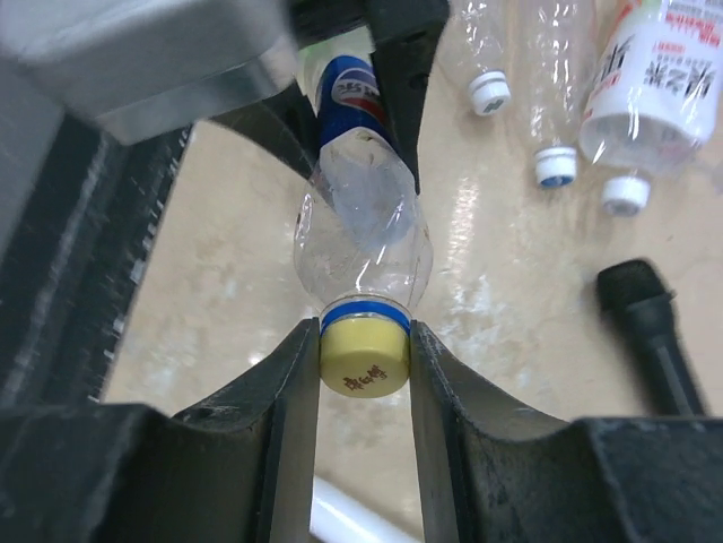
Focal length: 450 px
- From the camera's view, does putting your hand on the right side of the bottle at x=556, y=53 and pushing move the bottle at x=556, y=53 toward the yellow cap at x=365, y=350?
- yes
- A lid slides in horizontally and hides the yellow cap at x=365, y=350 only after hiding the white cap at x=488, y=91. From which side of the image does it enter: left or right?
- right
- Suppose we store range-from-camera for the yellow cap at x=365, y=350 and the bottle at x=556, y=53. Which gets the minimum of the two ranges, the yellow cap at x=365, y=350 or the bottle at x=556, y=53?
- the yellow cap
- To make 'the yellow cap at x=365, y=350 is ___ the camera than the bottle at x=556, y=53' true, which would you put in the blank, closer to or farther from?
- closer to
